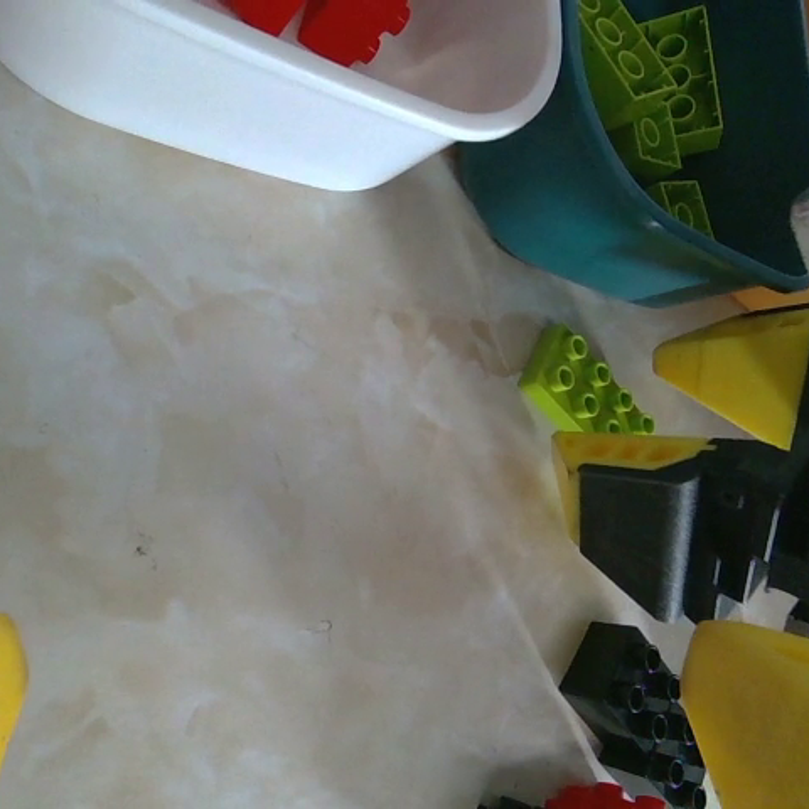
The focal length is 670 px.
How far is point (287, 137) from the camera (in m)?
0.172
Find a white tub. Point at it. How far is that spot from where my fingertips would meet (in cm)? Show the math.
Where the fingertips would meet: pixel (353, 652), depth: about 9.4 cm
White tub: pixel (169, 71), depth: about 14.5 cm
Ahead = object depth - fingertip depth = 14.5 - 9.4 = 5.1 cm
Right of the fingertips: about -4.0 cm
Down from the fingertips: about -10.9 cm
Total distance = sqrt(ahead^2 + right^2 + down^2) = sqrt(5.1^2 + (-4.0)^2 + (-10.9)^2) = 12.7 cm
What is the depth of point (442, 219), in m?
0.244
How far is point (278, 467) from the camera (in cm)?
19.2
